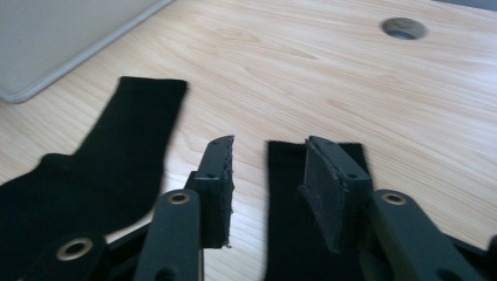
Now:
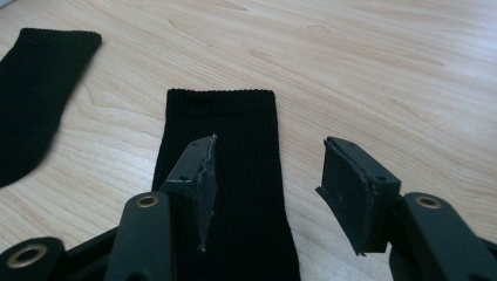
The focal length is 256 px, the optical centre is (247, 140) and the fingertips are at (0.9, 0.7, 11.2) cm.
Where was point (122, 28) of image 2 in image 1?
[204, 75]
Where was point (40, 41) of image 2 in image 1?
[137, 88]
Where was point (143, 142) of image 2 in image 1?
[244, 189]
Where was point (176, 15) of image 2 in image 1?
[251, 63]
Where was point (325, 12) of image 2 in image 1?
[391, 61]
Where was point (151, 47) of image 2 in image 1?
[234, 94]
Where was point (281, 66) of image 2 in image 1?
[361, 116]
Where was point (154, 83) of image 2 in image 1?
[244, 131]
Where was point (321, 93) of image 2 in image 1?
[405, 145]
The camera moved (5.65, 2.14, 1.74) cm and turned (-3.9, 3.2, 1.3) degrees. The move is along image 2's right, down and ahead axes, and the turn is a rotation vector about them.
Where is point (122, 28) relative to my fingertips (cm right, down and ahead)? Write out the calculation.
Match in image 1: (204, 75)
Lens distortion: small
Corrected for the turn = (204, 75) rotated by (3.9, -3.2, -1.3) degrees = (186, 56)
Disparity in x = 186 - 122 = 64 px
Pixels from centre = 186 - 247 = -61 px
Depth = (focal length · move right - pixels from centre · move ahead) / disparity = (256 · 5.65 - (-61) · 1.74) / 64 = (1446.4 - (-106.14)) / 64 = 1552.54 / 64 = 24.3 cm
Right of the camera ≈ -12.1 cm
Down from the camera ≈ -10.8 cm
From the fingertips = (right, down, depth) - fingertips = (-12.1, -10.8, 24.3) - (0.9, 0.7, 11.2) = (-13.0, -11.5, 13.1) cm
Would the fingertips close on that exact spot? no
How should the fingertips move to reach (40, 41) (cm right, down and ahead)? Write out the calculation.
Match in image 1: (137, 88)
Lens distortion: small
Corrected for the turn = (137, 88) rotated by (3.9, -3.2, -1.3) degrees = (116, 71)
Disparity in x = 116 - 40 = 76 px
Pixels from centre = 116 - 247 = -131 px
Depth = (focal length · move right - pixels from centre · move ahead) / disparity = (256 · 5.65 - (-131) · 1.74) / 76 = (1446.4 - (-227.94)) / 76 = 1674.34 / 76 = 22.0 cm
Right of the camera ≈ -18.0 cm
Down from the camera ≈ -8.6 cm
From the fingertips = (right, down, depth) - fingertips = (-18.0, -8.6, 22.0) - (0.9, 0.7, 11.2) = (-18.9, -9.3, 10.8) cm
Would the fingertips close on that exact spot? no
